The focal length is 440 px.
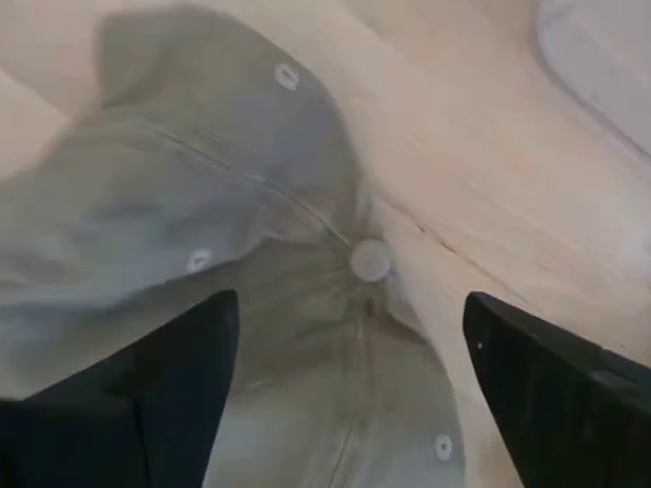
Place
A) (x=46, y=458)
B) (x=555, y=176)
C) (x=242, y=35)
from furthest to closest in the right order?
(x=555, y=176) > (x=242, y=35) > (x=46, y=458)

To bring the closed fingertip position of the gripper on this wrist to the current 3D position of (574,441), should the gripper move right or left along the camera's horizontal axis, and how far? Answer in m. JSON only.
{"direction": "right", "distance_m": 0.032}

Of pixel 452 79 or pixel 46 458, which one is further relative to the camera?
pixel 452 79

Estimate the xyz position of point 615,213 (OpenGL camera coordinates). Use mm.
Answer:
(119, 13, -182)

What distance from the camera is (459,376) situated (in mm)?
192

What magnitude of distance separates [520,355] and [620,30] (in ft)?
0.495

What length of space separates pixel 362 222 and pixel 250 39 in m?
0.079

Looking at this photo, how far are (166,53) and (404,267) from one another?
0.398ft

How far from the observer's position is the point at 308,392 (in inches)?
6.66

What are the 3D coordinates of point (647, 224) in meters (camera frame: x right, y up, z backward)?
(0.133, 0.008, -0.184)

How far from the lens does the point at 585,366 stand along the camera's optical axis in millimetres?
70

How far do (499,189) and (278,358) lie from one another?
0.111 metres

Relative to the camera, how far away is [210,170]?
15.1 cm

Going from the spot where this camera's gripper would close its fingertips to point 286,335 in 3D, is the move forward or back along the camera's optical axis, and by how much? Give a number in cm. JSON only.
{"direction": "forward", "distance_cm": 6.1}

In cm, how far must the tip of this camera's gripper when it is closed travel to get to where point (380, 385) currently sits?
7.6

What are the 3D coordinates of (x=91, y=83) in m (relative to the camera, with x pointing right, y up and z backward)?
(-0.089, 0.061, -0.166)

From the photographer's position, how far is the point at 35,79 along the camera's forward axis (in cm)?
16.5

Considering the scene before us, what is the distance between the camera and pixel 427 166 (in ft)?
0.578

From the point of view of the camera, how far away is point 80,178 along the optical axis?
0.136 m

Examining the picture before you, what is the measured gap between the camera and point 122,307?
148 mm

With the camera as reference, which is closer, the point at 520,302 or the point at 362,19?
the point at 362,19

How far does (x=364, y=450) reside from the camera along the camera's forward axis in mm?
171

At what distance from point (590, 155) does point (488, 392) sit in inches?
4.98

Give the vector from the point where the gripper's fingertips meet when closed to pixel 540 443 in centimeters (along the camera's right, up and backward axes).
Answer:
(3.0, -1.8, 2.9)

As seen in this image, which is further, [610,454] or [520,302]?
[520,302]

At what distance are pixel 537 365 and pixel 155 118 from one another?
13.1 centimetres

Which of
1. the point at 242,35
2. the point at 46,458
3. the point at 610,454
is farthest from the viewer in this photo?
the point at 242,35
